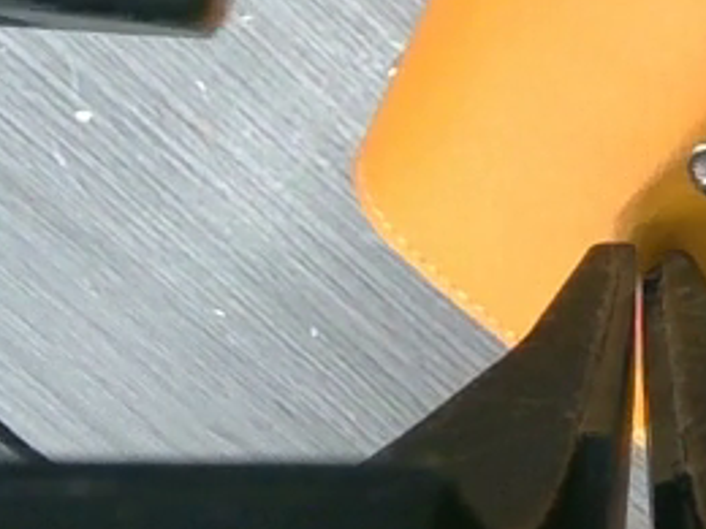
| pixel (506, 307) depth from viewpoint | 0.158 metres |
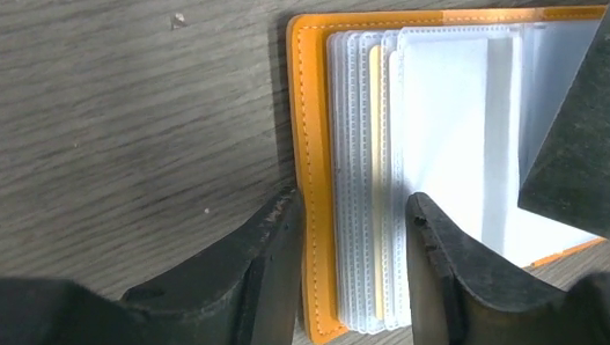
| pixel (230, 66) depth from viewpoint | 0.139 metres |
